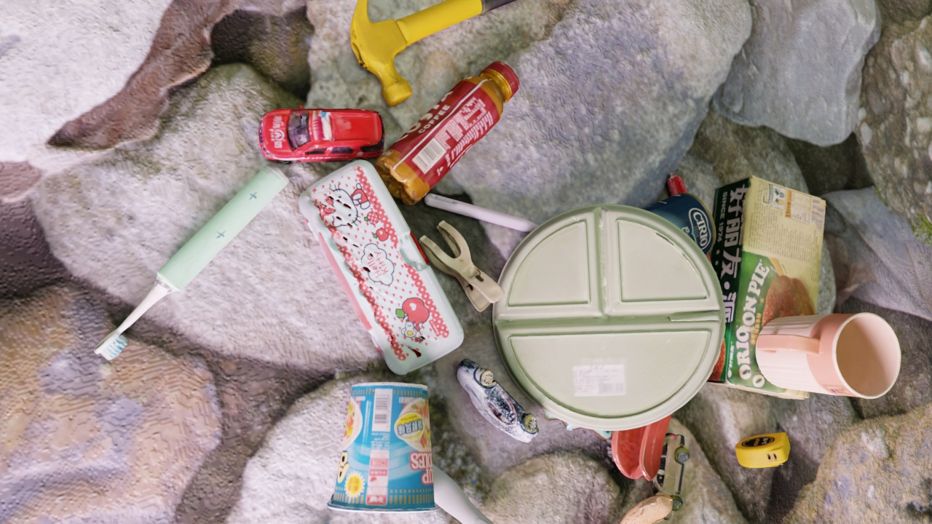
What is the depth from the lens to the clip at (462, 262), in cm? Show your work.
Edges: (438, 224), (496, 302)
Actual span parallel to the image plane ≈ 9.8 cm
Span in pixels = √((496 − 438)² + (302 − 224)²) = 97 px
Focal length ≈ 670 px
Depth = focal length × actual span / span in pixels = 670 × 9.8 / 97 = 67.7 cm
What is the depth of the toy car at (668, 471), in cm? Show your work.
Edges: (683, 435), (671, 511)
Actual span parallel to the image plane ≈ 8.3 cm
Span in pixels = √((683 − 671)² + (511 − 435)²) = 77 px
Depth = focal length × actual span / span in pixels = 670 × 8.3 / 77 = 72.2 cm
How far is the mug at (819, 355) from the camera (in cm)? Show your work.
Edges: (755, 355), (901, 355)
Actual span parallel to the image plane ≈ 14.8 cm
Span in pixels = 901 − 755 = 146 px
Depth = focal length × actual span / span in pixels = 670 × 14.8 / 146 = 67.9 cm
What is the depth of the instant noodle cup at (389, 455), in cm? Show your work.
Edges: (382, 382), (382, 512)
Actual span parallel to the image plane ≈ 11.7 cm
Span in pixels = 512 − 382 = 130 px
Depth = focal length × actual span / span in pixels = 670 × 11.7 / 130 = 60.3 cm
